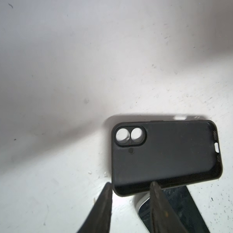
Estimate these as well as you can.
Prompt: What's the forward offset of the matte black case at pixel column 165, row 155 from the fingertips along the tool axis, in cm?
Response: Close to 6.4 centimeters.

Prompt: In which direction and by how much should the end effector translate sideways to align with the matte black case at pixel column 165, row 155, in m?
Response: Maybe 0.045 meters right.

